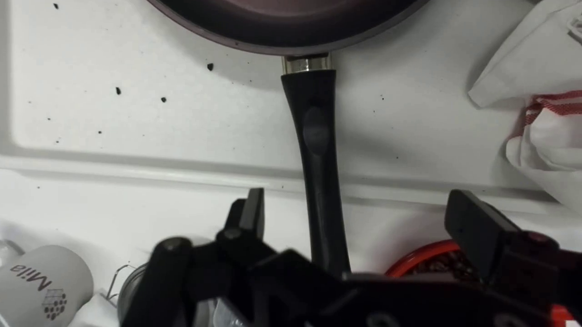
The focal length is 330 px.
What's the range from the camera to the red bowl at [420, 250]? approximately 274 mm
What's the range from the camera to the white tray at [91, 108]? approximately 309 mm
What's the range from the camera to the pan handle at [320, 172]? approximately 240 mm
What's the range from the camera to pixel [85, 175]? approximately 319 mm
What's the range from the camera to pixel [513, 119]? approximately 305 mm
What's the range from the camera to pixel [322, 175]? approximately 240 mm
